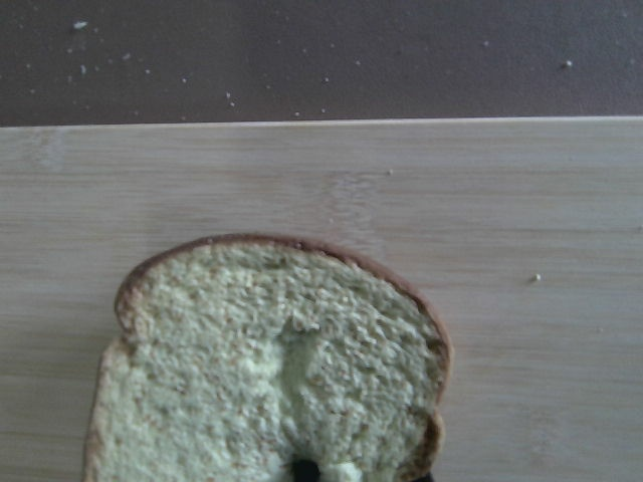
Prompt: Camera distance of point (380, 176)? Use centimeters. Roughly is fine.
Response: 15 centimeters

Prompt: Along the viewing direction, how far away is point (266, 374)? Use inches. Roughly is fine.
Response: 5 inches

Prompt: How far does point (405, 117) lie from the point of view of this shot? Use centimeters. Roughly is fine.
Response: 17 centimeters

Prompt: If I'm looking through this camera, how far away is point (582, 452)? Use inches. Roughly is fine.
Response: 6 inches

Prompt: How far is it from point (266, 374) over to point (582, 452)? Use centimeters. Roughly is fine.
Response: 11 centimeters

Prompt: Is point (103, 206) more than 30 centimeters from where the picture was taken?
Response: nope

